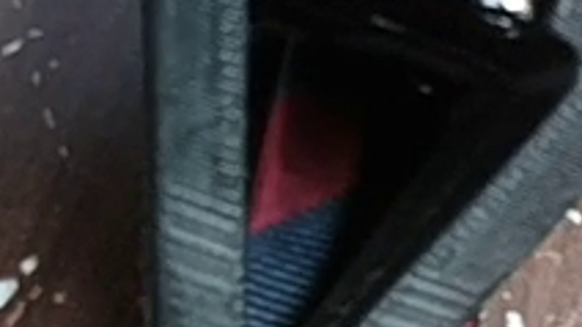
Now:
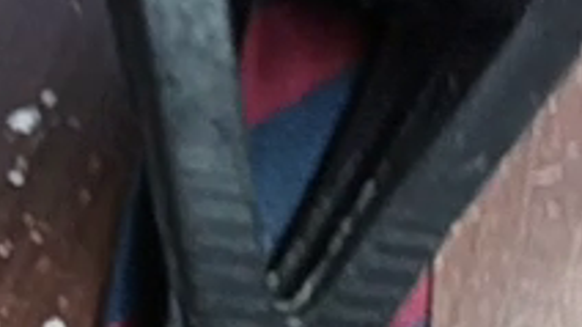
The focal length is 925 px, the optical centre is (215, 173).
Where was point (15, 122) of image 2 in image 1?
out of view
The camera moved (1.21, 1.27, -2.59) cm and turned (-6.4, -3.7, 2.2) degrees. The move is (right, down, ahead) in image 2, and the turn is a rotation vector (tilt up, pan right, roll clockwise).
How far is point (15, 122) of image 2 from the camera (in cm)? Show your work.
Match in image 1: out of view, so can't triangulate
Depth by eye ≈ 15.8 cm
